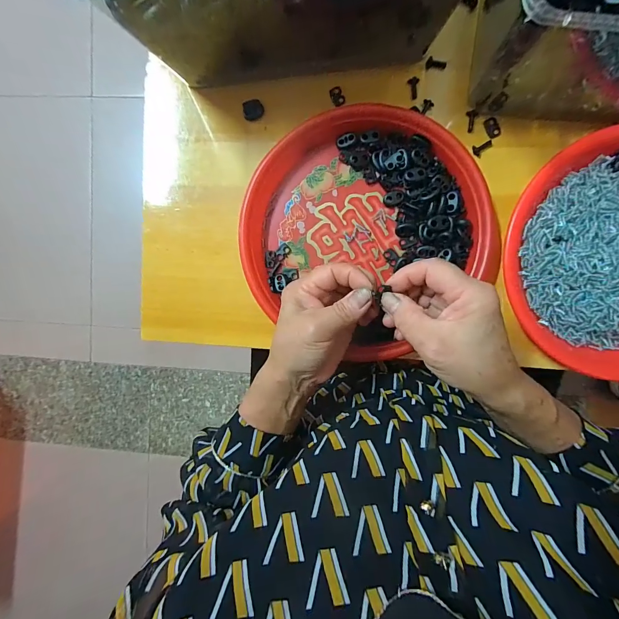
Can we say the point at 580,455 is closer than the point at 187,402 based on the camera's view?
Yes

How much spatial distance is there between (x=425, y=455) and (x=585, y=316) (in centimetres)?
22.3

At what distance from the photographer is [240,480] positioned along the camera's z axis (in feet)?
0.998

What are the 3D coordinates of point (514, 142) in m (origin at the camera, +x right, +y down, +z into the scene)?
(0.202, -0.164, 0.328)

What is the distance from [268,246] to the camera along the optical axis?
35.4 centimetres

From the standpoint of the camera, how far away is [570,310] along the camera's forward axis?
0.315 m

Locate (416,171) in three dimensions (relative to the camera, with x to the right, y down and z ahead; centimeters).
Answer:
(10.3, -13.2, 31.9)

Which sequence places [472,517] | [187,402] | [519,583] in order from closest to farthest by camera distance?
1. [519,583]
2. [472,517]
3. [187,402]

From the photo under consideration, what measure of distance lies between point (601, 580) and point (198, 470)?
0.286m

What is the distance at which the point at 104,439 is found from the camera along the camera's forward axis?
0.966 meters

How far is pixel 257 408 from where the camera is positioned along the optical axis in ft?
0.969

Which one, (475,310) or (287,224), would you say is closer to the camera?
(475,310)

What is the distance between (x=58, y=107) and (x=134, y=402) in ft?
3.060

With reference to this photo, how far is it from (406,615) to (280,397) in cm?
16.5

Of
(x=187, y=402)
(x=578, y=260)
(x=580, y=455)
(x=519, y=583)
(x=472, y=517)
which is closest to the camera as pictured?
(x=519, y=583)

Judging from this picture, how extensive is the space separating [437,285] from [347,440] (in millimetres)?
127

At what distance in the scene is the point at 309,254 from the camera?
350 mm

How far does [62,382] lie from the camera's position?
0.954 metres

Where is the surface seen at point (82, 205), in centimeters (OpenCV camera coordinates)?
(-77.0, -35.2, 113.3)

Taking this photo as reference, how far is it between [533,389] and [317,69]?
353 millimetres

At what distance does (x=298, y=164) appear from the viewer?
13.46 inches

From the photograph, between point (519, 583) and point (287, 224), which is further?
point (287, 224)

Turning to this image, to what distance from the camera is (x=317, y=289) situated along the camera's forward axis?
277mm
